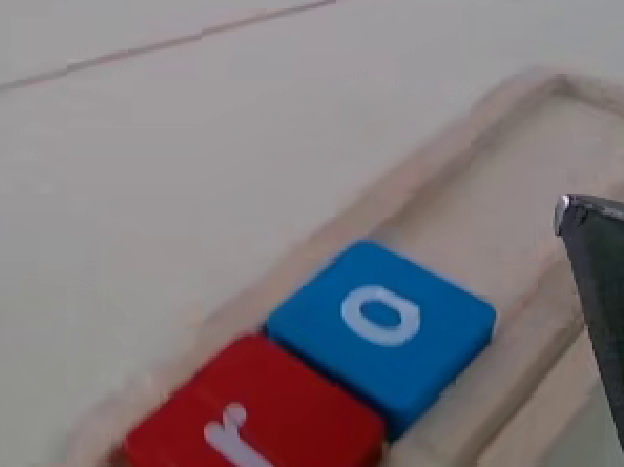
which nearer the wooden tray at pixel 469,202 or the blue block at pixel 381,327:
The blue block
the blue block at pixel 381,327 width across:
3.0 cm
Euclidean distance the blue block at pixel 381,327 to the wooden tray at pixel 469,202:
4.3 cm
